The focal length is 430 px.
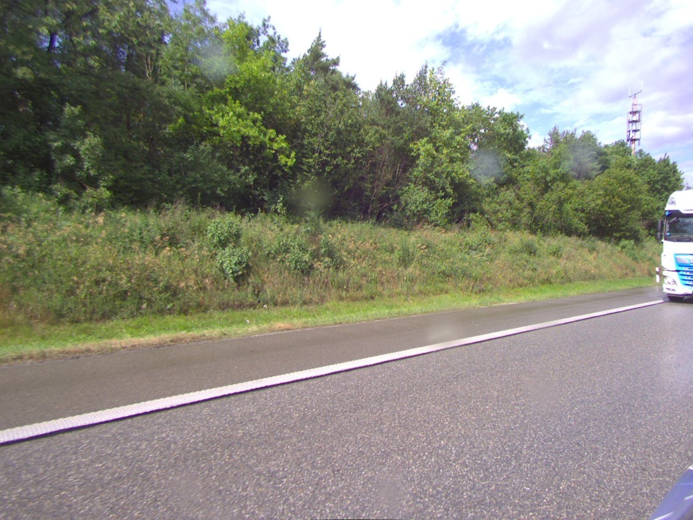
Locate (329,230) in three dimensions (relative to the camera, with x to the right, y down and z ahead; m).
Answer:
(-0.66, -1.16, 17.33)

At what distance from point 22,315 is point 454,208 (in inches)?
894

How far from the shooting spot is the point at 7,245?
941 cm

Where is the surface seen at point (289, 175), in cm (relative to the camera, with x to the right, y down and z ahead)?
(-250, -356, 1893)

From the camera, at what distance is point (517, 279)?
20542 mm

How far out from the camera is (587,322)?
9.77 metres

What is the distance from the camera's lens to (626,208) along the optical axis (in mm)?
36690

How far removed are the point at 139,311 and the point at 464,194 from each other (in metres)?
22.2

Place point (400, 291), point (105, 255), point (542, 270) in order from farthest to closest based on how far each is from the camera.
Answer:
1. point (542, 270)
2. point (400, 291)
3. point (105, 255)

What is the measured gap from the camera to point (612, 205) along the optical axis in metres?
39.0

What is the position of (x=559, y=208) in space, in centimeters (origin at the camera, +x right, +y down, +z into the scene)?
(1791, -419, 3565)

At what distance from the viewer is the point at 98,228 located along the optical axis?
1172 cm

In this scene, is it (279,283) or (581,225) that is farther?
(581,225)

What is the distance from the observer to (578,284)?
76.8ft

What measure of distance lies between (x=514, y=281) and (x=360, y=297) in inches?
386

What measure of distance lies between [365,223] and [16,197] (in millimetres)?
12482

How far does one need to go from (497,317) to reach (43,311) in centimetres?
998

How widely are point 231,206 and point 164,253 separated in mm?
6145

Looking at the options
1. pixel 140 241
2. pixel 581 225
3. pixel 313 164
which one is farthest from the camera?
pixel 581 225

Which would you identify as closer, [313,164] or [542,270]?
[313,164]

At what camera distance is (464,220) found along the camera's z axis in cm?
2633

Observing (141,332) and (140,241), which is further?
(140,241)

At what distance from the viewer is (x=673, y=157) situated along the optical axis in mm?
48842
